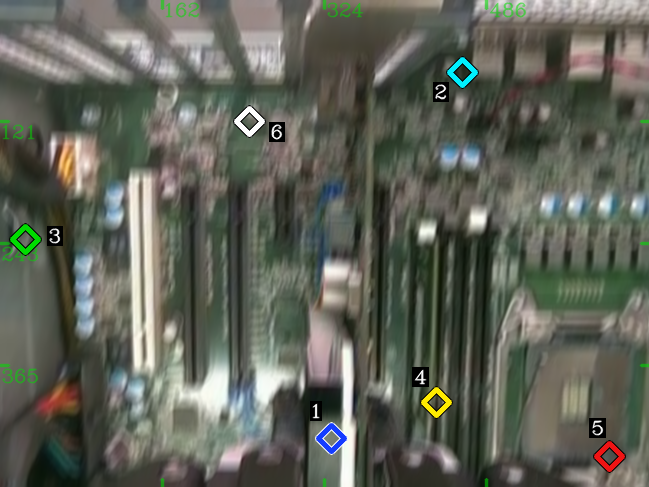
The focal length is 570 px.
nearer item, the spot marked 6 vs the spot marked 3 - the spot marked 3
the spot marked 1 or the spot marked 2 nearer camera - the spot marked 1
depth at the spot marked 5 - 11 inches
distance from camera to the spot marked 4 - 10 inches
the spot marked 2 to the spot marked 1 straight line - 7 inches
